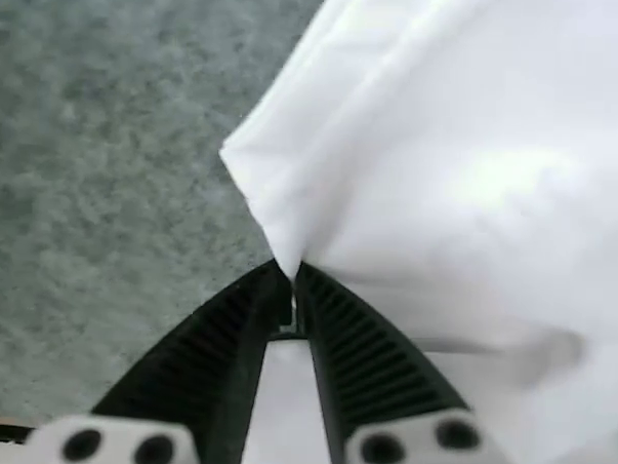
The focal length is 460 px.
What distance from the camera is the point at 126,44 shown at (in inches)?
4.36

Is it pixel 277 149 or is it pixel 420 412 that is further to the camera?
pixel 277 149

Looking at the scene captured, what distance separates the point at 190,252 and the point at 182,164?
0.031 meters

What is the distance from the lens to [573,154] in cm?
11.2

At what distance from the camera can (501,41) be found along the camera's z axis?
0.329 feet

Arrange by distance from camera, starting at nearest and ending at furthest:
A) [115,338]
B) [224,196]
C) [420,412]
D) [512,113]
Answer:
[420,412]
[512,113]
[224,196]
[115,338]

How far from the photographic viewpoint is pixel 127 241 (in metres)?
0.148

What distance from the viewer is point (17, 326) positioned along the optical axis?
0.609 feet

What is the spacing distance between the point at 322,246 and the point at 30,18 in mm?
93

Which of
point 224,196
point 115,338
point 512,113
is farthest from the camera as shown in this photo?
point 115,338

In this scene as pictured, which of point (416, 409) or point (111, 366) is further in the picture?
point (111, 366)

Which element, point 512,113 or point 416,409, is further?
point 512,113

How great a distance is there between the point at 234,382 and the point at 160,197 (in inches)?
2.54

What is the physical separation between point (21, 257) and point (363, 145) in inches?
4.92

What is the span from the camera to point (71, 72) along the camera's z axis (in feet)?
0.384

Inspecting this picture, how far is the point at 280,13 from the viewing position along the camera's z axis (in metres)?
0.102

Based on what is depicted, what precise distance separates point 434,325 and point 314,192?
2.23 inches

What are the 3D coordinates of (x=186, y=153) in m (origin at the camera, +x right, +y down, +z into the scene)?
(-0.033, -0.021, 0.126)

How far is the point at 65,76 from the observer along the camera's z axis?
118 mm

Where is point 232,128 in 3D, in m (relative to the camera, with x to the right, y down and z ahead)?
(-0.020, -0.027, 0.119)

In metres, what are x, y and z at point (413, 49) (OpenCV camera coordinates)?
(0.023, -0.041, 0.104)

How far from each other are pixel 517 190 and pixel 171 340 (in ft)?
0.298

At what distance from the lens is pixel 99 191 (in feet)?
0.454
